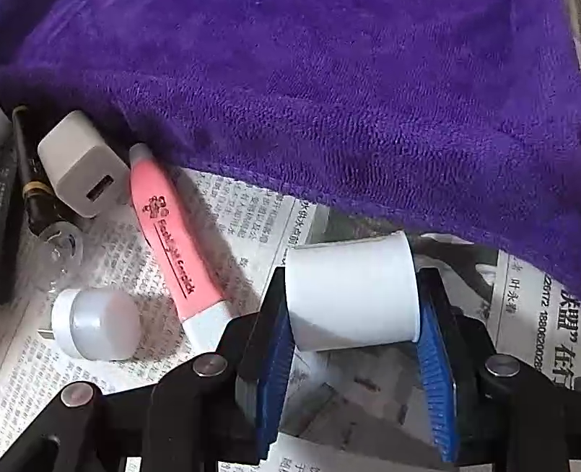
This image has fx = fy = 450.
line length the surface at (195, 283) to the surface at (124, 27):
16.1 centimeters
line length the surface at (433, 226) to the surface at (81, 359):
12.4 centimeters
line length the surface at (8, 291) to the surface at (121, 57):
12.3 centimeters
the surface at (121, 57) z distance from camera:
19.8 centimeters
